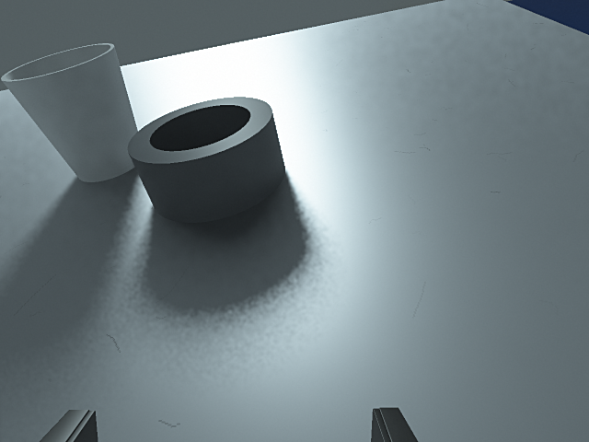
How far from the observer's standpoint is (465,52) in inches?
18.38

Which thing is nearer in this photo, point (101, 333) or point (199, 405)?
point (199, 405)

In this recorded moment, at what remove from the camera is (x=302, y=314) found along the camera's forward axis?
0.208m

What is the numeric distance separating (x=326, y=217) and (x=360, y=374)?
115mm

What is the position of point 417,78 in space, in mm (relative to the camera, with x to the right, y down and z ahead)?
(127, -147, 432)

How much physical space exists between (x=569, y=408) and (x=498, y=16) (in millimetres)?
558

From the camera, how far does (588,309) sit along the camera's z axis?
0.592 feet

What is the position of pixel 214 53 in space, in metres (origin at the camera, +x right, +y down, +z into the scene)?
(-0.131, -0.274, 0.685)

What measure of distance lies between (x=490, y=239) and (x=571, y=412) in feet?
0.317

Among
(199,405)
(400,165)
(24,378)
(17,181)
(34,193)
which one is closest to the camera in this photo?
(199,405)

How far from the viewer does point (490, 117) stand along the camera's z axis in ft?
1.102

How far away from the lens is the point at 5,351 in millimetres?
226

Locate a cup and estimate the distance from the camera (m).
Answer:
(80, 108), 0.331 m

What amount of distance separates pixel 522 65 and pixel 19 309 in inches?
18.35

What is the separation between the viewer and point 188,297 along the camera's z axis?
0.233 m

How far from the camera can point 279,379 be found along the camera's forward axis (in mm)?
181

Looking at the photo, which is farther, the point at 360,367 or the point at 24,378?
the point at 24,378

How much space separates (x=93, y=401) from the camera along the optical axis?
0.190 metres
